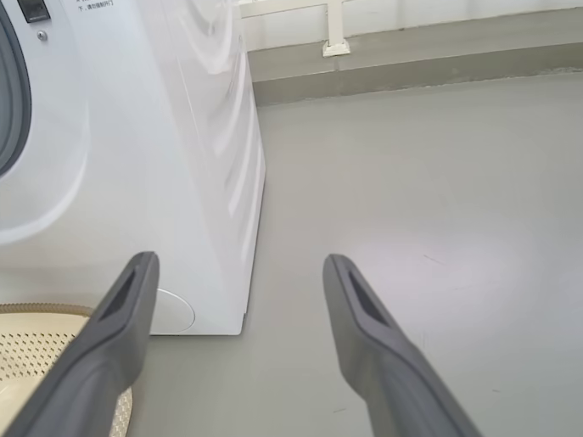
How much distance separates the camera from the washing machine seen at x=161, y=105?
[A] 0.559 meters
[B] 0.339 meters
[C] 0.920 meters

B

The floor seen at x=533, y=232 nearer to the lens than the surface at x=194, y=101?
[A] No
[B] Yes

A

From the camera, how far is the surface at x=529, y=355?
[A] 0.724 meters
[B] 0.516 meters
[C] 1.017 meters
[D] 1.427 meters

B

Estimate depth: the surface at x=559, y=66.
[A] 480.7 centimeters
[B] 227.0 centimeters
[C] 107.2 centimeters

C

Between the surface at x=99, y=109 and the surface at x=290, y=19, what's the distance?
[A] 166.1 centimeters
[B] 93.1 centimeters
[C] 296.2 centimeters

B

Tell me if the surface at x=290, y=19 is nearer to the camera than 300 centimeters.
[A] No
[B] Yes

B

